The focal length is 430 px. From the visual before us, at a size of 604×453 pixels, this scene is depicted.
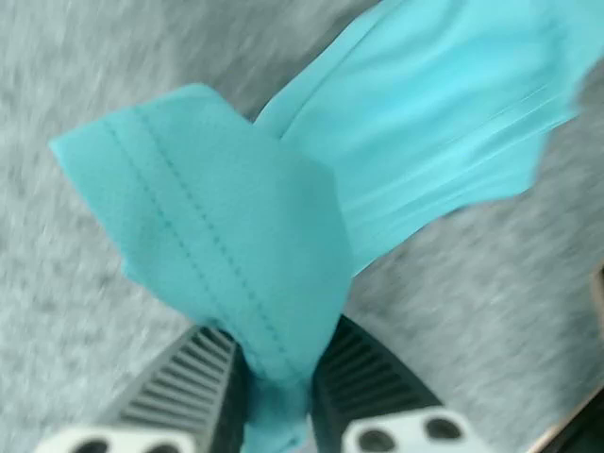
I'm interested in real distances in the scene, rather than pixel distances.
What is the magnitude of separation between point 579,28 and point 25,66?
0.891 ft

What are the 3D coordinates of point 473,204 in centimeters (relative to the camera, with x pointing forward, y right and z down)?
(22.6, 9.2, -1.3)

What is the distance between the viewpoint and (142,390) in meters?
0.086

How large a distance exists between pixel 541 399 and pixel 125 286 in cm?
25.0

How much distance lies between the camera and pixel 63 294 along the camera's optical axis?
0.250m

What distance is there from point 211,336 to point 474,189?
0.165 metres

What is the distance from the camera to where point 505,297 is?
9.33 inches

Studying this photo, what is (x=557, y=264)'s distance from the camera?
231 mm

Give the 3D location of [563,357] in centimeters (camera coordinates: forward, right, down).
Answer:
(24.3, 15.0, 7.3)

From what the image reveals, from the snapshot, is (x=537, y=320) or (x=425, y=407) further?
(x=537, y=320)

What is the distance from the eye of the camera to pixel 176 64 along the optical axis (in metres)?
0.218

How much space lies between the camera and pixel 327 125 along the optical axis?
0.645ft

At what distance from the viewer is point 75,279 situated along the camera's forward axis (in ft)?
0.812

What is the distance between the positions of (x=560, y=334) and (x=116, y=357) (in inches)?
10.14

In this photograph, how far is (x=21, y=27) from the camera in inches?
8.58

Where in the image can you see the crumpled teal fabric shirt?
(237, 237)

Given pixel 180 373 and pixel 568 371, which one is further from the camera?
pixel 568 371

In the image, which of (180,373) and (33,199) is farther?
(33,199)
